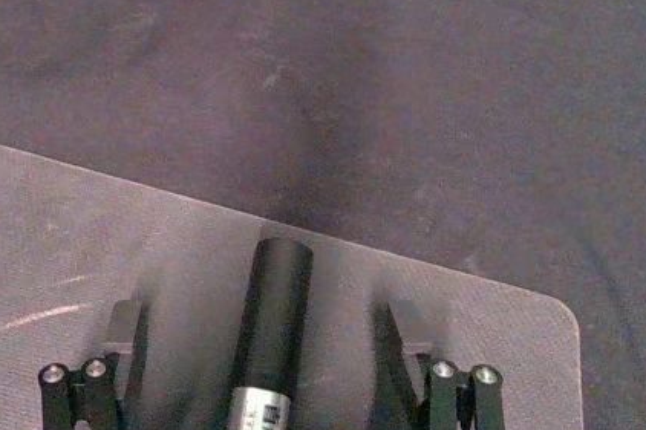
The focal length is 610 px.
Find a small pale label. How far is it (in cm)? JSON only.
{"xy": [259, 418], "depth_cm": 16.8}
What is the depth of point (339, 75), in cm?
25.2
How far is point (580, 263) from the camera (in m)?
0.21
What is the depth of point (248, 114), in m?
0.24
